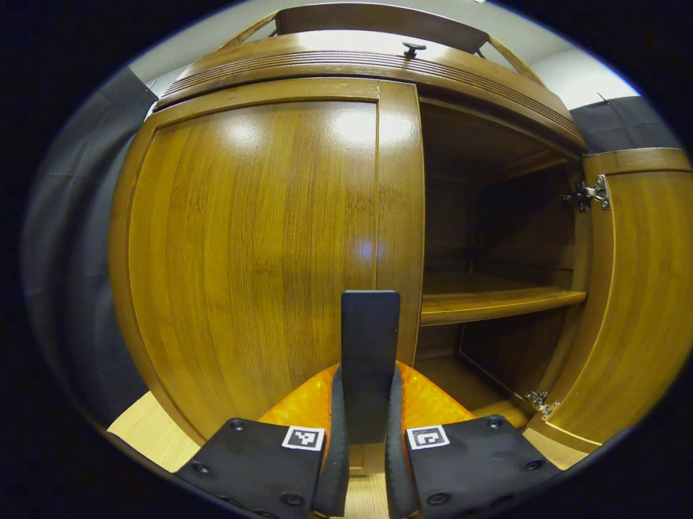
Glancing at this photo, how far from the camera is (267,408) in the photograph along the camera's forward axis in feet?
0.503

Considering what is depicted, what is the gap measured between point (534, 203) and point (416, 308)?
341 millimetres

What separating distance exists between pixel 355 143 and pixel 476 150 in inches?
8.52

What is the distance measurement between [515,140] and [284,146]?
256 millimetres

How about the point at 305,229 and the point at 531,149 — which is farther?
the point at 531,149

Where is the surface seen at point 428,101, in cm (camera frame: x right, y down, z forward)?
(7.2, -16.6, 15.6)

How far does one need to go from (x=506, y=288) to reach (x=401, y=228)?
23.0 cm

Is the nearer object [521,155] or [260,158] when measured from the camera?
[260,158]

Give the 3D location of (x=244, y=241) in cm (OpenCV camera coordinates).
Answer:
(-6.9, -1.4, 14.4)

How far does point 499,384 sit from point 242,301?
51.0cm

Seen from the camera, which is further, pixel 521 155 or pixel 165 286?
pixel 521 155

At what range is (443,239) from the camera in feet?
1.633

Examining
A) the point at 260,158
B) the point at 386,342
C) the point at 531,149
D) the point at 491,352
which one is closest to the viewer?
the point at 386,342

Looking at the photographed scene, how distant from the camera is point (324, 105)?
13.8 cm

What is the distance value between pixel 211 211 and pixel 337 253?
0.097 meters

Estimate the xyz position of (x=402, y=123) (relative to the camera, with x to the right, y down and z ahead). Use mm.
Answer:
(39, -113, 138)

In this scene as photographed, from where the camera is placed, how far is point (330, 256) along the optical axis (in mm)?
148

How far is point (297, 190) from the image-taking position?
0.143m

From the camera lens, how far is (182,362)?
14.7cm

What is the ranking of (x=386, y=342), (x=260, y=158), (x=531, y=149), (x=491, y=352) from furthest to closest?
(x=491, y=352) → (x=531, y=149) → (x=260, y=158) → (x=386, y=342)

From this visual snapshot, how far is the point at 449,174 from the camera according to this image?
0.426 metres

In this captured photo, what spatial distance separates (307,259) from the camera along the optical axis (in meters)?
0.148

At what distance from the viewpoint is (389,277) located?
14.7cm
